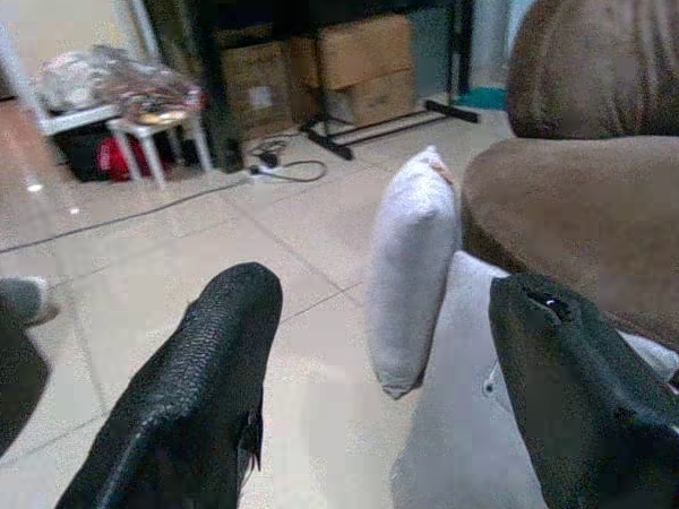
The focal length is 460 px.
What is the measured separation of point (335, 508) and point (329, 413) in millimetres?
178

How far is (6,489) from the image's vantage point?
2.673 feet

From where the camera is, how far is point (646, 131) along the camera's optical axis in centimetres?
82.4

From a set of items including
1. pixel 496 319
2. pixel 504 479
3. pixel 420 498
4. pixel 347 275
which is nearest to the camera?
pixel 496 319

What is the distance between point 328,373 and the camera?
926 millimetres

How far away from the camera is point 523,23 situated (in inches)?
32.37

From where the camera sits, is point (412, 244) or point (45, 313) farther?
point (45, 313)

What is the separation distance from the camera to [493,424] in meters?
0.473

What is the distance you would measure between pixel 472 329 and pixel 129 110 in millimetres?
1554

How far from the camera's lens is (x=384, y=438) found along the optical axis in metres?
0.795

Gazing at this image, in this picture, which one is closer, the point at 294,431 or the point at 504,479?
the point at 504,479

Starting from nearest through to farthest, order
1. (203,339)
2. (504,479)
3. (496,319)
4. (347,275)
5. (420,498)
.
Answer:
(203,339)
(496,319)
(504,479)
(420,498)
(347,275)

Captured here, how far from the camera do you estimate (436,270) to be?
2.357 ft

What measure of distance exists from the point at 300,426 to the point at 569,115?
73.6 cm

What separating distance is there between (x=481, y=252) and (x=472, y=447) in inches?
11.40

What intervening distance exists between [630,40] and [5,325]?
1262mm

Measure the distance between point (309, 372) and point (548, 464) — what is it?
88.9cm

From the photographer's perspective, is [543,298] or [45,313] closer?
[543,298]

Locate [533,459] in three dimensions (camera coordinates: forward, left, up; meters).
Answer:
(0.080, -0.034, -0.036)

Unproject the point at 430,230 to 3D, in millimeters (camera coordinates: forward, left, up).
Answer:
(673, -133, 36)

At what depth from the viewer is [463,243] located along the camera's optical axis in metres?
0.737

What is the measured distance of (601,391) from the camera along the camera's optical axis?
63 mm

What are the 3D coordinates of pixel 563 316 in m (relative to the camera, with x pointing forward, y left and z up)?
(0.075, -0.037, -0.010)
